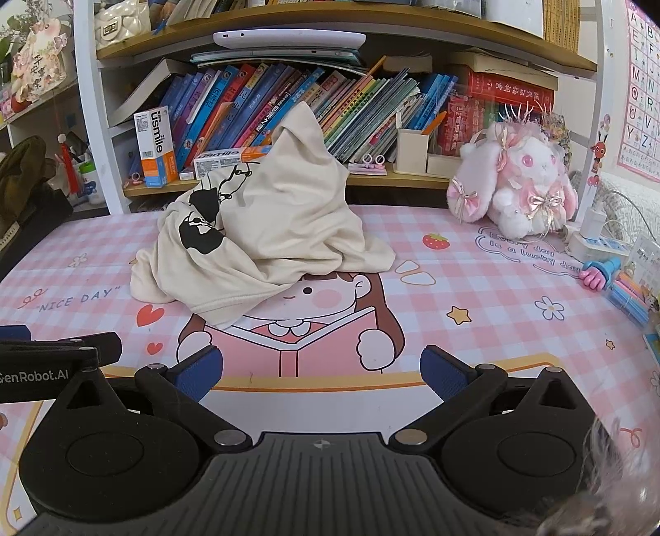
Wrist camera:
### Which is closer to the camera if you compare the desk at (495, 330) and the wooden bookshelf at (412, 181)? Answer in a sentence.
Of the desk at (495, 330) and the wooden bookshelf at (412, 181), the lower depth value goes to the desk.

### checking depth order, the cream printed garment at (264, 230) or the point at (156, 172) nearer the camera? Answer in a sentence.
From the camera's viewpoint, the closer of the cream printed garment at (264, 230) and the point at (156, 172) is the cream printed garment at (264, 230).

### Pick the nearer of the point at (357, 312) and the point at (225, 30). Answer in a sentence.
Between the point at (357, 312) and the point at (225, 30), the lens is nearest to the point at (357, 312).

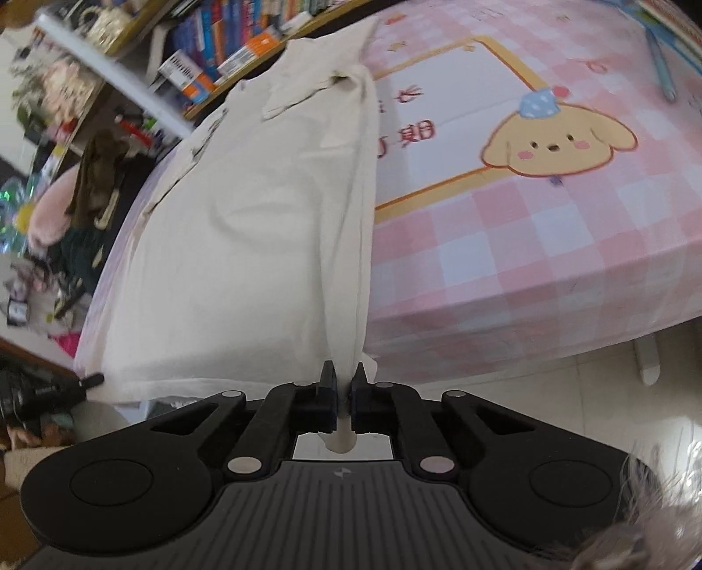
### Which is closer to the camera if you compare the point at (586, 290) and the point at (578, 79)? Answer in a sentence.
Of the point at (586, 290) and the point at (578, 79), the lower depth value goes to the point at (586, 290).

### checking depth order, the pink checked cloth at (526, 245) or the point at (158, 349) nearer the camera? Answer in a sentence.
From the camera's viewpoint, the closer of the pink checked cloth at (526, 245) and the point at (158, 349) is the pink checked cloth at (526, 245).

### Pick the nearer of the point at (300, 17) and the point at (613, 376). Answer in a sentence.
Between the point at (300, 17) and the point at (613, 376), the lens is nearest to the point at (300, 17).

